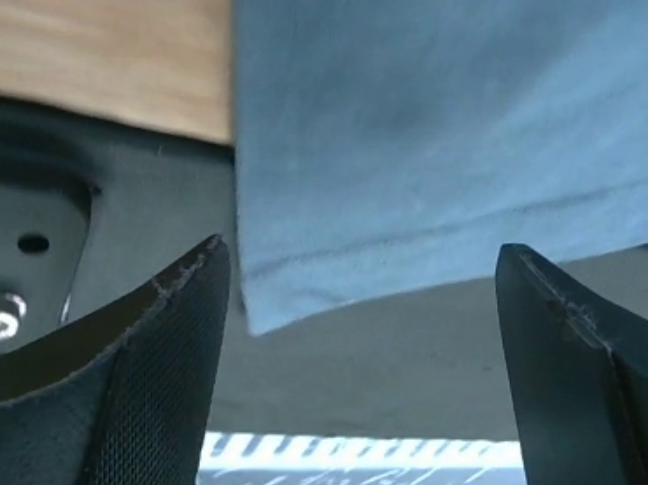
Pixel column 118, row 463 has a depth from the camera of 9.1 cm.
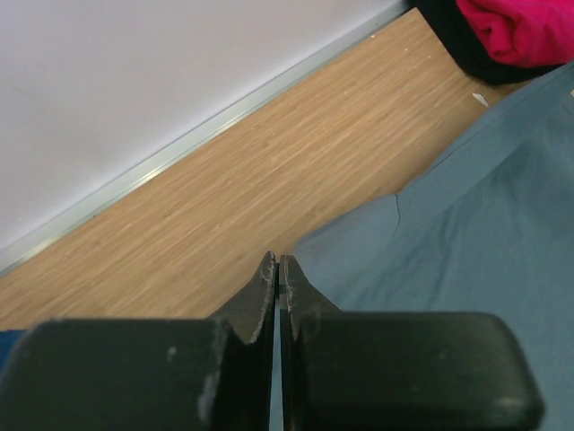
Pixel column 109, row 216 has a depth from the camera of 40.7 cm.
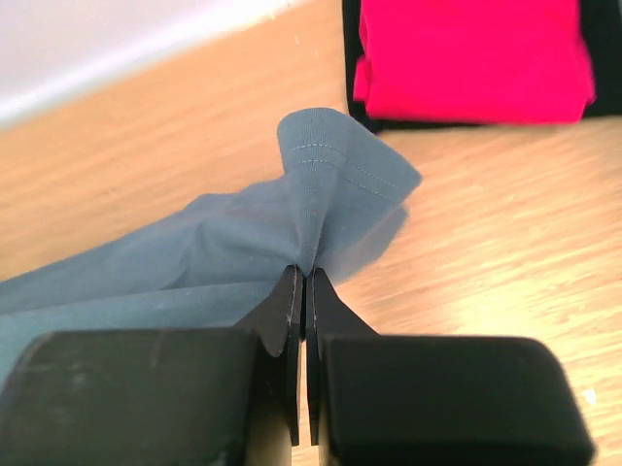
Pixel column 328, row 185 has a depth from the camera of 14.6 cm.
